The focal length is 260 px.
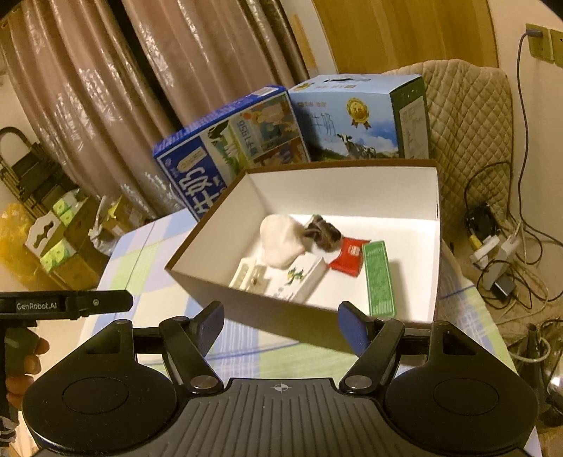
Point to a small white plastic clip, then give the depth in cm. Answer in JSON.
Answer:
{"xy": [246, 274], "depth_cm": 43.2}

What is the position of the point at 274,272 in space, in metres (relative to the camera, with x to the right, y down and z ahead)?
(-0.009, 0.048, 0.435)

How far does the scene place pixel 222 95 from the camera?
1.257 meters

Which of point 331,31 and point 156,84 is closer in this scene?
point 331,31

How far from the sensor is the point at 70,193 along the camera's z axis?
46.74 inches

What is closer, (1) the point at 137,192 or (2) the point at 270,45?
(2) the point at 270,45

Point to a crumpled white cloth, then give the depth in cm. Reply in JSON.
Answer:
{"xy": [282, 243], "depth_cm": 41.4}

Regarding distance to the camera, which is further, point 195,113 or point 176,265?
point 195,113

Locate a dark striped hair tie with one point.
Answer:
(324,232)

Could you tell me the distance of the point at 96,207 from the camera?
1237 millimetres

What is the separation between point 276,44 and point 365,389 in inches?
55.14

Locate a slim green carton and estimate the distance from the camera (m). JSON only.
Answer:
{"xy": [378, 281], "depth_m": 0.290}

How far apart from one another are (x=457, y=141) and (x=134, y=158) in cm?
174.4

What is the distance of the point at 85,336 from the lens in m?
0.483

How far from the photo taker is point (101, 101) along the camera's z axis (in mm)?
1174

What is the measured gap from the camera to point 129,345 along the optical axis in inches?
2.63

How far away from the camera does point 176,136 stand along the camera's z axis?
17.41 inches

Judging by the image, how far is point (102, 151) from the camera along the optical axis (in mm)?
1389

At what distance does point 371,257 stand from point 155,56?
1482 millimetres

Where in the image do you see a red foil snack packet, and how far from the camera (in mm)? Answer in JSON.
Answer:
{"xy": [350, 260], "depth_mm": 380}

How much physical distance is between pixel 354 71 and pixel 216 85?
997 mm

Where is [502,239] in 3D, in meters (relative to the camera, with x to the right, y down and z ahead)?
(0.696, -0.011, 0.611)
